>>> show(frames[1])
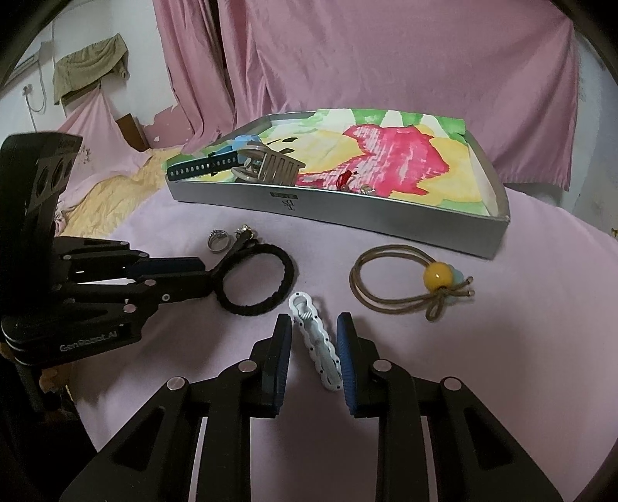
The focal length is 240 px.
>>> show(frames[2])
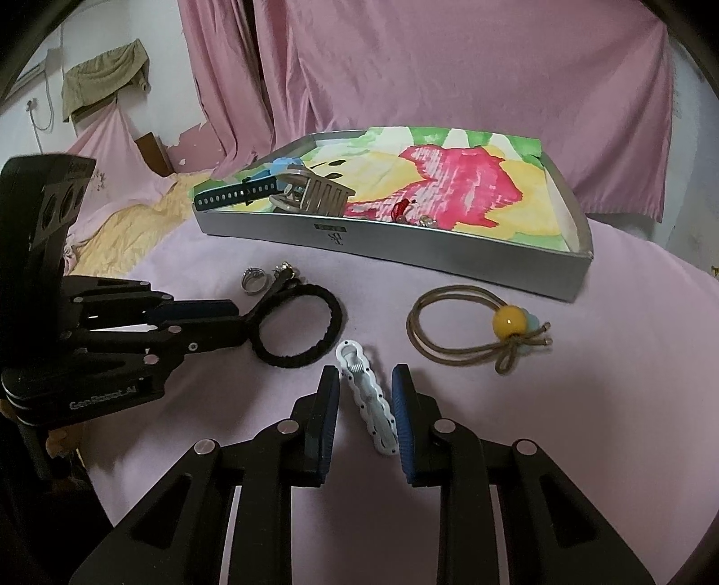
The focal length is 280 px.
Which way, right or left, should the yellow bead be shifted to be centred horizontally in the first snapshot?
left
